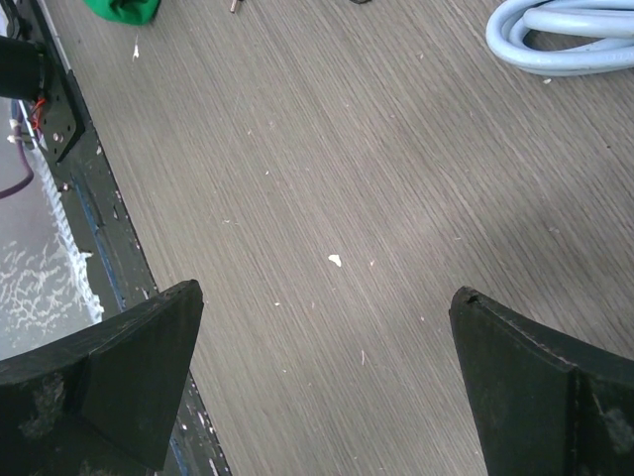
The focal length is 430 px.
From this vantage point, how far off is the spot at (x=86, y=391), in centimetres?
The spot at (x=86, y=391) sits about 8.2 cm away.
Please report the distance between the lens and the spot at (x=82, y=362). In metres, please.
It's about 0.082 m away.
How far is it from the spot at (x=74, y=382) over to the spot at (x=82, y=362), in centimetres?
Best guess: 0.4 cm.
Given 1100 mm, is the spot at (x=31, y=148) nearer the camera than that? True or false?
True.
